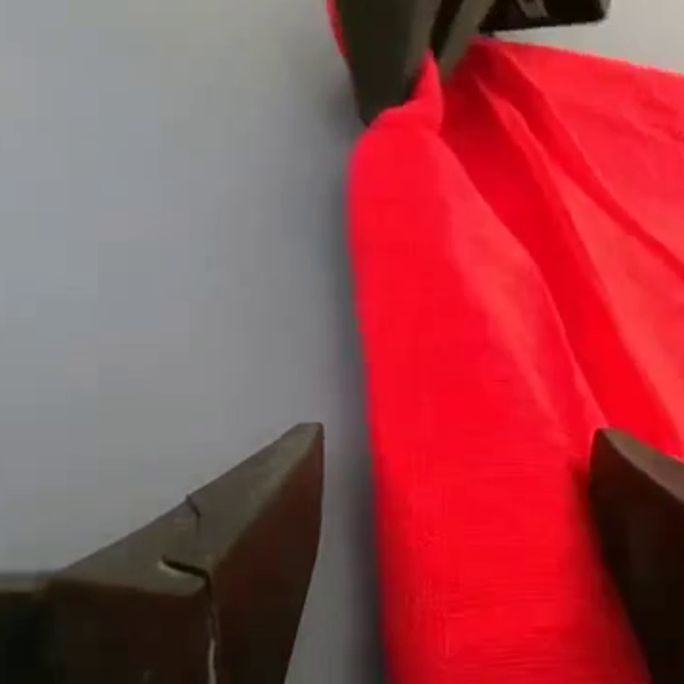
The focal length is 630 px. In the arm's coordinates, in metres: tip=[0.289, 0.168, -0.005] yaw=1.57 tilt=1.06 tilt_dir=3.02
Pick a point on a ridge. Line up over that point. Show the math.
Ridge: pixel (459, 436)
Going straight down, the gripper lands at: (460, 454)
Offset right in the picture ≈ 0.000 m
Offset up in the picture ≈ 0.004 m
Picture right, in the arm's axes = (cos(yaw), sin(yaw)) = (cos(1.57), sin(1.57)) = (0.001, 1.000)
Picture up, in the arm's axes = (-sin(yaw), cos(yaw)) = (-1.000, 0.001)
Move = offset right * picture right + offset up * picture up = 0.000 * (0.001, 1.000) + 0.004 * (-1.000, 0.001) = (-0.004, 0.000) m
Goal = tip + move = (0.289, 0.168) + (-0.004, 0.000) = (0.285, 0.168) m
Length of the move = sqrt((-0.004)^2 + 0.000^2) = 0.004 m
Lined up before the move (within 0.02 m)? 0.004 < 0.02, so yes
